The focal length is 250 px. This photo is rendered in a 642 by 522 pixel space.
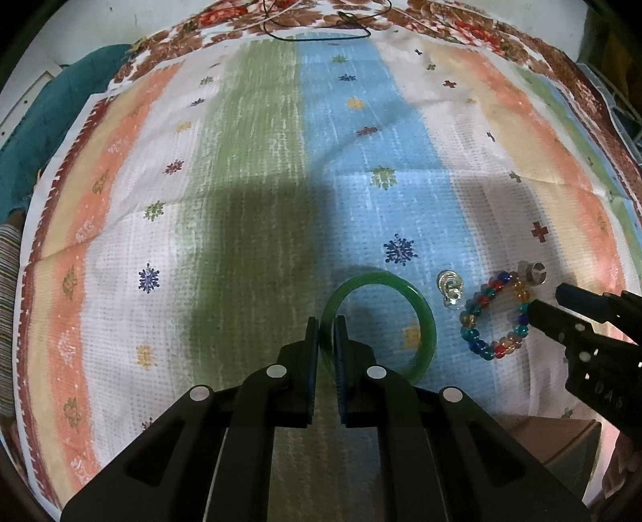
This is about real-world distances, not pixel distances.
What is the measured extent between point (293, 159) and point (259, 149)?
35mm

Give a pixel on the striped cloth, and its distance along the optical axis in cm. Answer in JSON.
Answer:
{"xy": [249, 169], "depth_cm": 18.8}

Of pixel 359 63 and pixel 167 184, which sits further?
pixel 359 63

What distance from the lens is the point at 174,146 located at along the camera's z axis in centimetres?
20.5

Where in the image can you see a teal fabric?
(68, 96)

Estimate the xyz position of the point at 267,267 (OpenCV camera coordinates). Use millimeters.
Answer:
(-38, 2, 159)

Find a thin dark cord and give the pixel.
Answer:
(321,39)

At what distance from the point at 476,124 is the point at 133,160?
392 mm

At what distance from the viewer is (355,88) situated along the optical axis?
0.754ft

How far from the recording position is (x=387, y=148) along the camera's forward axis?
19.0 centimetres

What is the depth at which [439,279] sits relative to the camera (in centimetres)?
15.3

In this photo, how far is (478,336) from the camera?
138 millimetres

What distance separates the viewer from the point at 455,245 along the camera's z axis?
0.160 meters

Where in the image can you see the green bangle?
(421, 310)

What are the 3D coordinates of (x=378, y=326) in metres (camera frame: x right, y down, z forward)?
(0.033, 0.038, 0.146)

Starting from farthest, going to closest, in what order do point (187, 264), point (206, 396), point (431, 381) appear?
point (187, 264) → point (431, 381) → point (206, 396)

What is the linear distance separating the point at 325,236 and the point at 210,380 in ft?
0.400

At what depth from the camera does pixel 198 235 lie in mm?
166

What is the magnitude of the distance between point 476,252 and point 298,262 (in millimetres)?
129

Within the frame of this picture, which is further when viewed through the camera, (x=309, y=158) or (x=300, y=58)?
(x=300, y=58)

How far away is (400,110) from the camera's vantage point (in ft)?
0.695
